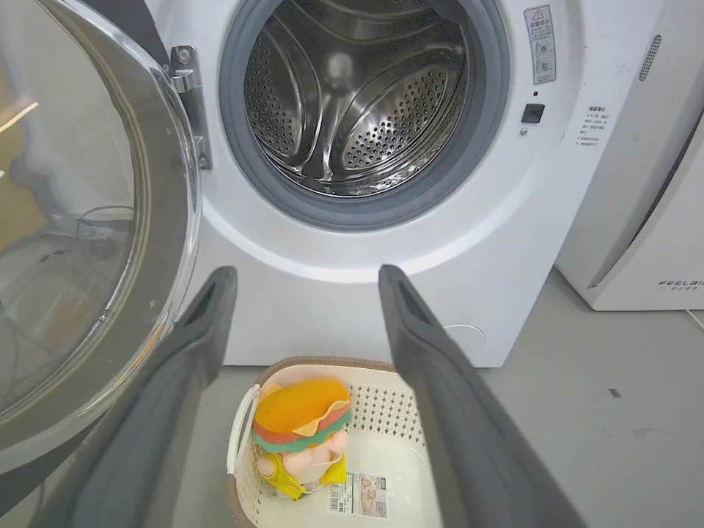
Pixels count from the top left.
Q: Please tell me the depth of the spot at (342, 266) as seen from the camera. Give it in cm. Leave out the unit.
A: 56.1
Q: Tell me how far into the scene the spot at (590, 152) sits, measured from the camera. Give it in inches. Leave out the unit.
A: 18.3
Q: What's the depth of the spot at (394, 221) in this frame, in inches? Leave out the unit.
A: 20.8
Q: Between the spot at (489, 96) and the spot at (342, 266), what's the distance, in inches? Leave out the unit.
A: 11.8
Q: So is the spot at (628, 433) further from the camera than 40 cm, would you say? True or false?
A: True.
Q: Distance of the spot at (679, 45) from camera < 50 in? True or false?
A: True.
